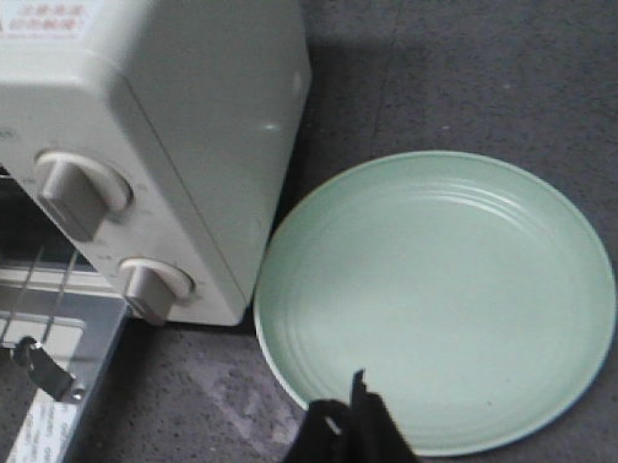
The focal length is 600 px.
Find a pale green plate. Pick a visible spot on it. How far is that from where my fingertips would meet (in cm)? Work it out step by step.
Where the fingertips would meet: at (351, 445), depth ≈ 11.7 cm
Pale green plate: at (439, 272), depth ≈ 36.6 cm
Forward = object depth - fingertip depth = 36.6 - 11.7 = 24.9 cm
Right of the fingertips ≈ 6.0 cm
Down from the fingertips ≈ -3.6 cm
Total distance = sqrt(forward^2 + right^2 + down^2) = sqrt(24.9^2 + 6.0^2 + (-3.6)^2) = 25.9 cm
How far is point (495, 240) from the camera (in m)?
0.369
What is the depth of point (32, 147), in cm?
21.7
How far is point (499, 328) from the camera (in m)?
0.341
